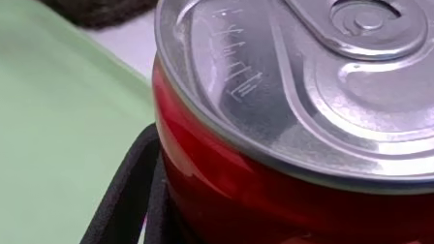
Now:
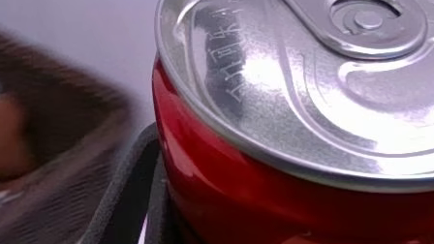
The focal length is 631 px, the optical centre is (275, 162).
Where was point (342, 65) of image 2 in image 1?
moved
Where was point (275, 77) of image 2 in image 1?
moved
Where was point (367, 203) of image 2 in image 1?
on the gripper
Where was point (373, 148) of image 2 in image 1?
moved
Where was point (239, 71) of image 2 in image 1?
moved
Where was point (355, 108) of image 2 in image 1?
moved
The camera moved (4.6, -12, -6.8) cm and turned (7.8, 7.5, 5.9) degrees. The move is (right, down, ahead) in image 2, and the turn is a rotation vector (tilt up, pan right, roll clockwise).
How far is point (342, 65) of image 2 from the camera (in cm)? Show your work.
Same point in image 1: it moved, so can't triangulate
Depth by eye ≈ 9.3 cm
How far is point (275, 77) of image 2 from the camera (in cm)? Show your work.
Same point in image 1: it moved, so can't triangulate
Depth by eye ≈ 9.1 cm
